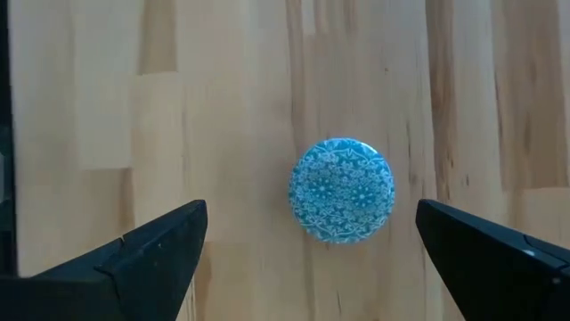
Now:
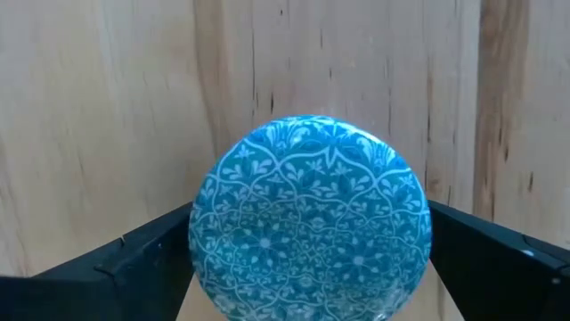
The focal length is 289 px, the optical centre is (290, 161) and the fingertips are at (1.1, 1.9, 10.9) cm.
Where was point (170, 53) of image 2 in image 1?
[276, 108]
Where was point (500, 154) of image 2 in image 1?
[449, 164]
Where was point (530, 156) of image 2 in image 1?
[466, 165]
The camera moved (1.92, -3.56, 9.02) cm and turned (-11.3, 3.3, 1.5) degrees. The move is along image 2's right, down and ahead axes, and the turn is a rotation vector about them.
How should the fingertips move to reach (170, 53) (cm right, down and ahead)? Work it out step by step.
Same point in image 1: (276, 108)
Lens distortion: small
Corrected for the turn = (276, 108) rotated by (11.3, -3.3, -1.5) degrees = (256, 46)
Disparity in x = 256 - 170 = 86 px
Pixels from centre = 256 - 290 = -34 px
Depth = (focal length * move right - pixels from centre * move ahead) / disparity = (289 * 1.92 - (-34) * 9.02) / 86 = (554.88 - (-306.68)) / 86 = 861.56 / 86 = 10.0 cm
Right of the camera = (x - centre x) * depth / focal length = (170 - 290) * 10.0 / 289 = -4.2 cm
Down from the camera = (y - centre y) * depth / focal length = (53 - 161) * 10.0 / 289 = -3.7 cm
From the fingertips = (right, down, depth) - fingertips = (-4.2, -3.7, 10.0) - (1.1, 1.9, 10.9) = (-5.3, -5.6, -0.9) cm
If I closed now, would that point be between the fingertips? no
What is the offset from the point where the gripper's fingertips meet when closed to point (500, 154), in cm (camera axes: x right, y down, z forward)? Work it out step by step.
Same point in image 1: (449, 164)
Lens distortion: small
Corrected for the turn = (449, 164) rotated by (11.3, -3.3, -1.5) degrees = (430, 103)
Disparity in x = 430 - 500 = -70 px
Pixels from centre = 430 - 290 = 140 px
Depth = (focal length * move right - pixels from centre * move ahead) / disparity = (289 * 1.92 - 140 * 9.02) / (-70) = (554.88 - 1262.8) / (-70) = -707.92 / (-70) = 10.1 cm
Right of the camera = (x - centre x) * depth / focal length = (500 - 290) * 10.1 / 289 = 7.3 cm
Down from the camera = (y - centre y) * depth / focal length = (154 - 161) * 10.1 / 289 = -0.2 cm
From the fingertips = (right, down, depth) - fingertips = (7.3, -0.2, 10.1) - (1.1, 1.9, 10.9) = (6.2, -2.1, -0.8) cm
If I closed now, would that point be between the fingertips? no
